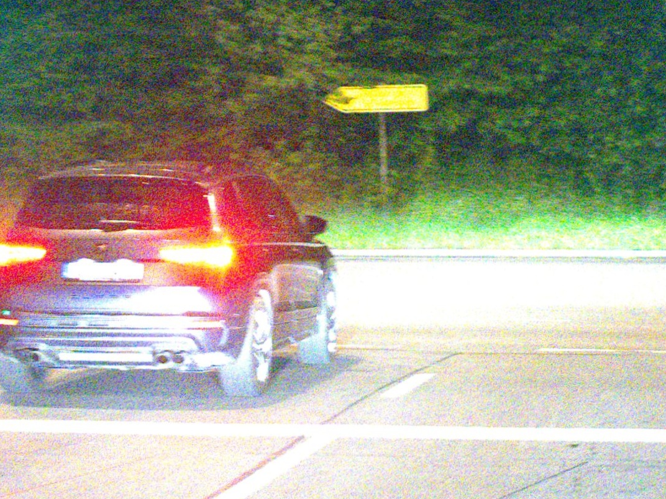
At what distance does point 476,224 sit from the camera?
39583 mm

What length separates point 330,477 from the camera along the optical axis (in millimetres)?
10672

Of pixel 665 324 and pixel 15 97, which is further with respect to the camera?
pixel 15 97

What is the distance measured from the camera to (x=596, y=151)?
42.0 meters

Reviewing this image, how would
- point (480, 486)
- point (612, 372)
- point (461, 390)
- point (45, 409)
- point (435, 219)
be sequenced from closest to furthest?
point (480, 486) < point (45, 409) < point (461, 390) < point (612, 372) < point (435, 219)

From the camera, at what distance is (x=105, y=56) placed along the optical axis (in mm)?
44360

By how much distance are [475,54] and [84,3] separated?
884 cm

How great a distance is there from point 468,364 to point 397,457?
5611mm

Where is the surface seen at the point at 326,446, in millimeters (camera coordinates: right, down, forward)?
(-36, 1089, 11851)

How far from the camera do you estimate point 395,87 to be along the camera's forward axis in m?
41.1

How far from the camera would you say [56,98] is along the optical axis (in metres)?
43.8

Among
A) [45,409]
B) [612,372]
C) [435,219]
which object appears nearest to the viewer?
[45,409]

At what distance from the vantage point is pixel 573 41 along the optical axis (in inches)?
1641

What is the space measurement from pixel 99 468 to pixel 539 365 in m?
6.53

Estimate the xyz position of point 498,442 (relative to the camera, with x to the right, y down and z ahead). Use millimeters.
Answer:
(937, 1088, 12039)

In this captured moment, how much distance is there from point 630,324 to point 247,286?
354 inches

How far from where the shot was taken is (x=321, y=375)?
1620 cm

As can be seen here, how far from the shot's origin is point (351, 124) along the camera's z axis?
43306 mm

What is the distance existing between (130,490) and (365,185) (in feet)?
106

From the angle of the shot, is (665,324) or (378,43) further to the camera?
(378,43)

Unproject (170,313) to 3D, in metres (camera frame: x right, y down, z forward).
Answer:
(-1.01, 0.40, 13.33)

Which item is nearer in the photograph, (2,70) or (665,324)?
(665,324)

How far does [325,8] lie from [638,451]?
1193 inches
